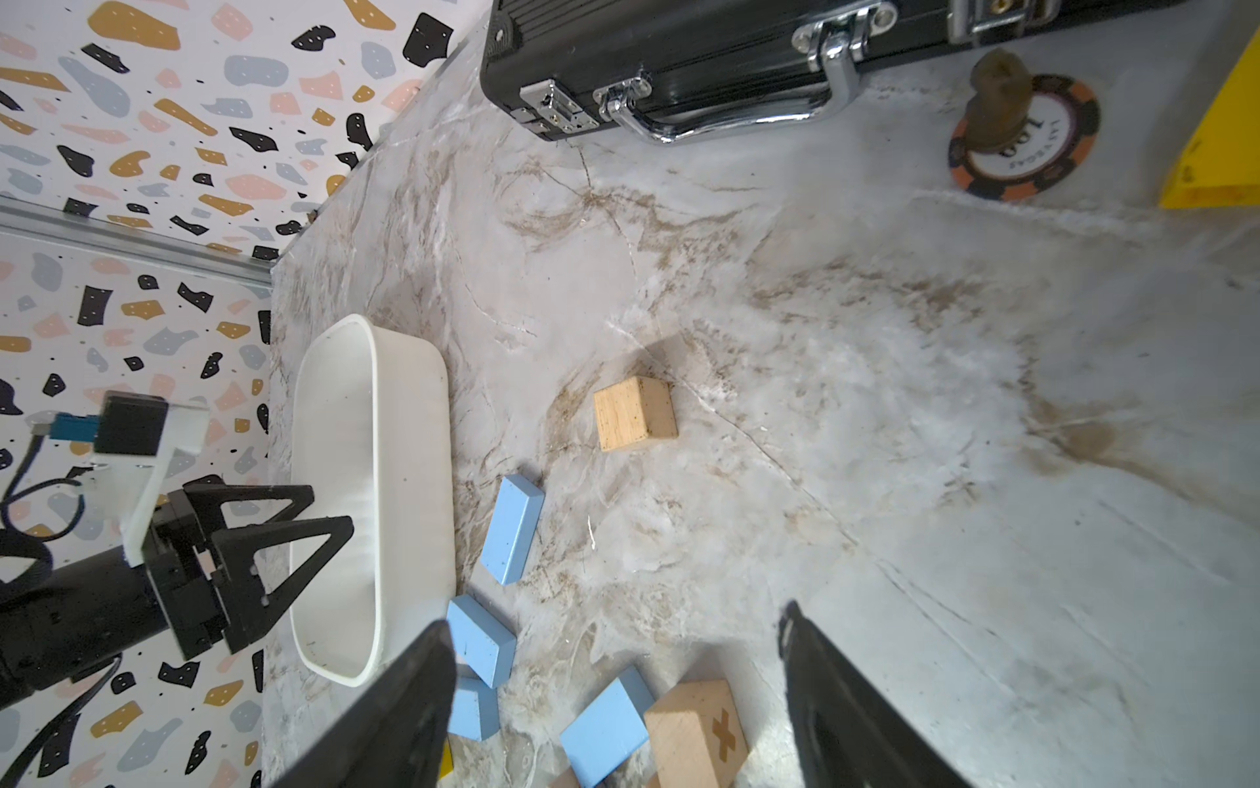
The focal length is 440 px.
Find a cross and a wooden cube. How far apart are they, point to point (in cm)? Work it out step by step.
Cross: at (724, 734), depth ≈ 19.1 cm
Wooden cube: at (632, 406), depth ≈ 21.5 cm
Gap across the image ≈ 13.7 cm
Depth gap = 21.5 - 19.1 = 2.4 cm
Straight-line distance = sqrt(gap across the image^2 + depth gap^2) = sqrt(13.7^2 + 2.4^2) = 13.9 cm
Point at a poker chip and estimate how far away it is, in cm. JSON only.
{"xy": [1012, 173], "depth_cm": 15.5}
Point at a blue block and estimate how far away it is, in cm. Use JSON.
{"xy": [606, 734], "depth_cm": 22.9}
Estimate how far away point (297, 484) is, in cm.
39.9
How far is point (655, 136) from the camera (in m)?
0.239
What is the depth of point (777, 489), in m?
0.200
